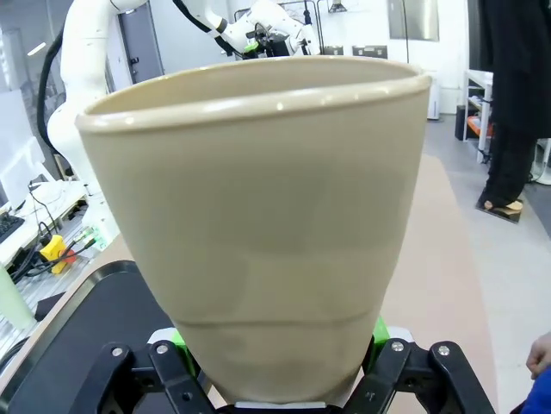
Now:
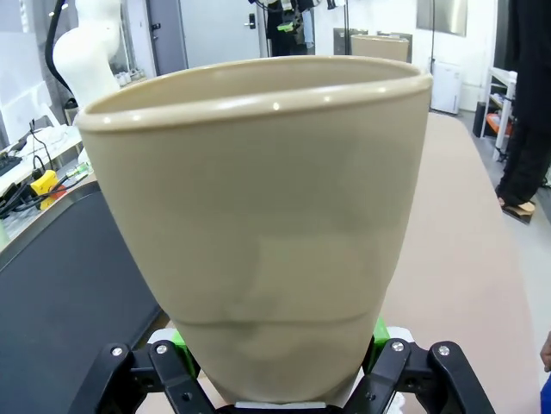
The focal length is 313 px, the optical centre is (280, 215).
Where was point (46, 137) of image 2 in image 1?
[44, 195]
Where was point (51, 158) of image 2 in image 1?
[53, 218]
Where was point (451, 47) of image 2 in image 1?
[426, 54]
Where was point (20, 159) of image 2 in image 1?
[22, 220]
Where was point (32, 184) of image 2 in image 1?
[41, 250]
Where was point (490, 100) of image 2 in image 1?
[469, 103]
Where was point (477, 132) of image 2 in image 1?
[459, 135]
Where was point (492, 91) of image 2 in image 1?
[470, 94]
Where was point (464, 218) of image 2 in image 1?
[438, 273]
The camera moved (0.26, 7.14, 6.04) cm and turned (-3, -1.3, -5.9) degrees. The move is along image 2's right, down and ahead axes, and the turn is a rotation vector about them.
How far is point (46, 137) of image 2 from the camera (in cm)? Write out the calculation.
Match in image 1: (44, 195)
Lens distortion: too large to triangulate
Depth ~ 88.6 cm
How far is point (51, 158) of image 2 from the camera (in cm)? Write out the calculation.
Match in image 1: (53, 218)
Lens distortion: too large to triangulate
Depth ~ 79.6 cm
